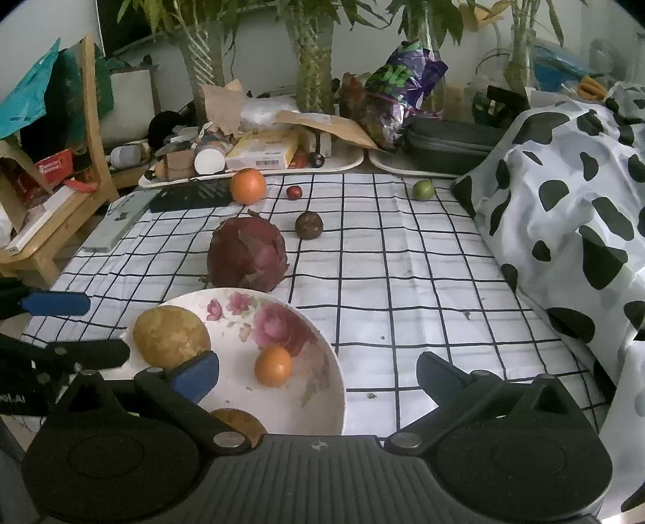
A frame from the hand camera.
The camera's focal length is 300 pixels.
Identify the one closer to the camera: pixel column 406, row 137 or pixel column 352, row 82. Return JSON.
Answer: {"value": "pixel column 406, row 137"}
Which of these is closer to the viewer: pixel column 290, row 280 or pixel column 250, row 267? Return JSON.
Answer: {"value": "pixel column 250, row 267"}
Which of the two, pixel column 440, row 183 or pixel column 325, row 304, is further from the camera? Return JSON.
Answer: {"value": "pixel column 440, row 183"}
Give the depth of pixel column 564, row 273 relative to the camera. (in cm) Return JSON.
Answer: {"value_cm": 22.4}
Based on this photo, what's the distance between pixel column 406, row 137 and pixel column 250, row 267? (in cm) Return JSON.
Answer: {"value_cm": 35.8}
